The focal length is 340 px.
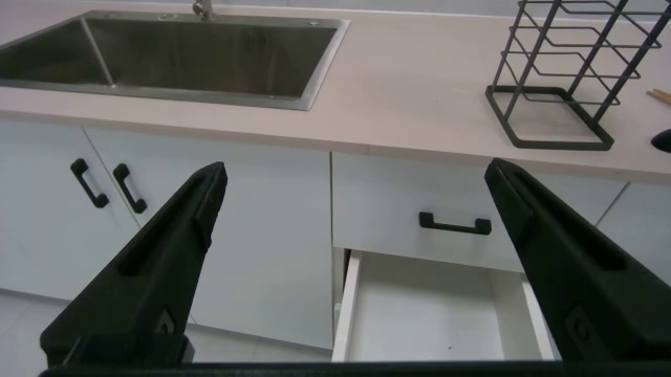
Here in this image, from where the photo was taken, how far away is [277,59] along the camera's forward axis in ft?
2.654

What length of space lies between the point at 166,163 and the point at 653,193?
2.150 feet

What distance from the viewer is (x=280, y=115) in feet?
1.545

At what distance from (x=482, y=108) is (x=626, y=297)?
0.468 m

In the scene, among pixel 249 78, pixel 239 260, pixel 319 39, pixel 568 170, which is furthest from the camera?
pixel 249 78

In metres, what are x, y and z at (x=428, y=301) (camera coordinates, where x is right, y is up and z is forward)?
(0.193, -0.215, 0.697)

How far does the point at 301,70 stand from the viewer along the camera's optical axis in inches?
31.91

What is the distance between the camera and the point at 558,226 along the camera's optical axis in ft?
0.311

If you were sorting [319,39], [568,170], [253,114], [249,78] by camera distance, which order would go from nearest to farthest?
[568,170] < [253,114] < [319,39] < [249,78]

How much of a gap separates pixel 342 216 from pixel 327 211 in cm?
2.5

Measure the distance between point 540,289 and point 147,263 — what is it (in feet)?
0.353

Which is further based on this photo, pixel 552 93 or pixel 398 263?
pixel 398 263

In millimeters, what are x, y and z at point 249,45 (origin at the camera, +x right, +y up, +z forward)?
(-197, 352, 804)

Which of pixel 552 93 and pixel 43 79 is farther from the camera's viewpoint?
pixel 43 79

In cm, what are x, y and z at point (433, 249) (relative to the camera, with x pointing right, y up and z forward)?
(16.1, -8.7, 55.2)

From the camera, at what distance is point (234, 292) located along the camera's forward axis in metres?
0.749

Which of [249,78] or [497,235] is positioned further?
[249,78]

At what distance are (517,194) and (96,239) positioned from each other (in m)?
0.813

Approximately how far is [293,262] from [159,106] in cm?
33.9

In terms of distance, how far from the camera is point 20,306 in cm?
104.3

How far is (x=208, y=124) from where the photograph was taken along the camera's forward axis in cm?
45.5

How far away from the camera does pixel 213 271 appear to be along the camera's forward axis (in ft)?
2.309

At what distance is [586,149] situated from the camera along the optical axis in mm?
411
